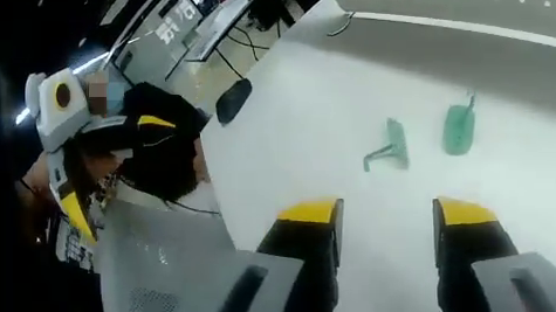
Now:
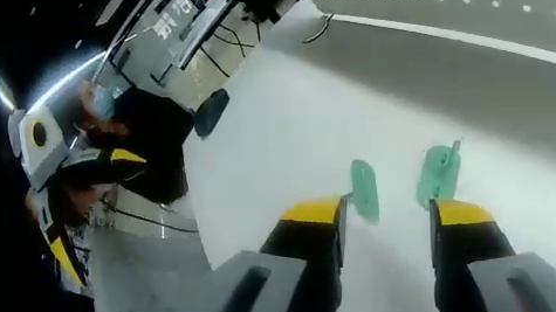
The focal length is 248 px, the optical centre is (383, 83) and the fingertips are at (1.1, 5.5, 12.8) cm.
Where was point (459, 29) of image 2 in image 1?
[468, 21]
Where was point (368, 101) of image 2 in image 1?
[392, 79]
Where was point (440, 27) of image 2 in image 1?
[451, 19]
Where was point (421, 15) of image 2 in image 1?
[435, 10]
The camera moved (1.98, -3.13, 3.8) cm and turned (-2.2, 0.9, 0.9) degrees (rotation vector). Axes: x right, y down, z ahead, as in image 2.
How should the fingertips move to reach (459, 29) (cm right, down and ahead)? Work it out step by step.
Same point in image 1: (468, 21)
Lens distortion: too large to triangulate
Estimated depth ≈ 22.2 cm
Right of the camera ≈ 7.1 cm
Down from the camera ≈ -5.1 cm
Offset = (right, down, depth) - fingertips = (7.1, -5.1, 22.2) - (1.1, 5.5, 12.8) = (6.0, -10.6, 9.4) cm
If I closed now, would that point be between the fingertips? no
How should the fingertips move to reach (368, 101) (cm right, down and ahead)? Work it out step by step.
Same point in image 1: (392, 79)
Lens distortion: small
Without the rotation = (392, 79) rotated by (2.2, -0.9, -0.9) degrees = (388, 69)
Shift in y = 69 - 101 = -32 px
Pixels from centre = 69 - 83 = -14 px
Depth = (focal length · move down - pixels from centre · move ahead) / shift = (248 · (-3.13) - (-14) · 3.8) / (-32) = (-776.24 - (-53.2)) / (-32) = -723.04 / (-32) = 22.6 cm
Right of the camera = (x - centre x) · depth / focal length = (368 - 383) · 22.6 / 248 = -1.4 cm
Down from the camera = (y - centre y) · depth / focal length = (101 - 83) · 22.6 / 248 = 1.6 cm
Offset = (right, down, depth) - fingertips = (-1.4, 1.6, 22.6) - (1.1, 5.5, 12.8) = (-2.5, -3.9, 9.8) cm
If I closed now, would that point be between the fingertips? no
